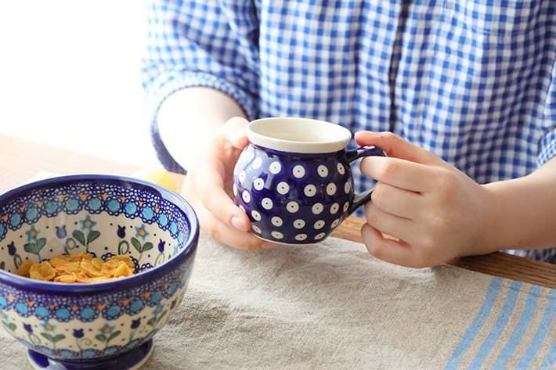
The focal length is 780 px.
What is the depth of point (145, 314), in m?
0.468
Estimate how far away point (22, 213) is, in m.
0.527
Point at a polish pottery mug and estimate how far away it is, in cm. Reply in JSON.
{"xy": [297, 179], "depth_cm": 55.2}
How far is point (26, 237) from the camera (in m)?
0.532
